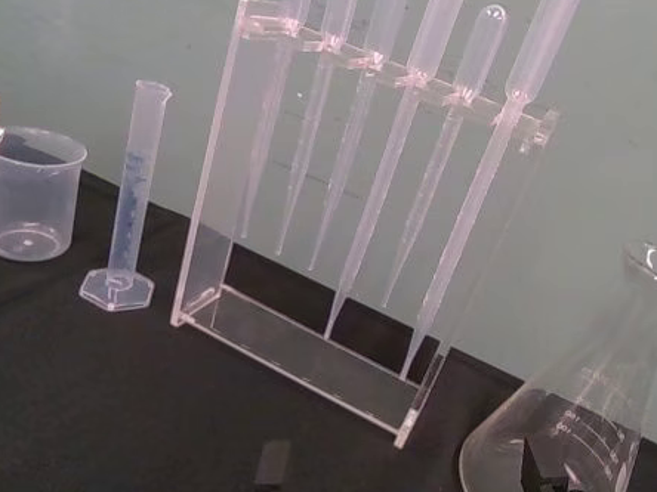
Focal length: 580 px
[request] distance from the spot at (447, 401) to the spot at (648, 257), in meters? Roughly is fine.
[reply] 0.16 meters
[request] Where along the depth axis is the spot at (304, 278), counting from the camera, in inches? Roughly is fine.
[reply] 17 inches
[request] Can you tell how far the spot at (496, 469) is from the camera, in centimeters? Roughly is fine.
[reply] 29 centimeters
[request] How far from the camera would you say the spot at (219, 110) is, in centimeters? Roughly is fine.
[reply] 30 centimeters
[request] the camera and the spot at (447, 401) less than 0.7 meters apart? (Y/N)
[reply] Y
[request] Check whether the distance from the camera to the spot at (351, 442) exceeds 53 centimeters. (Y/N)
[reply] N
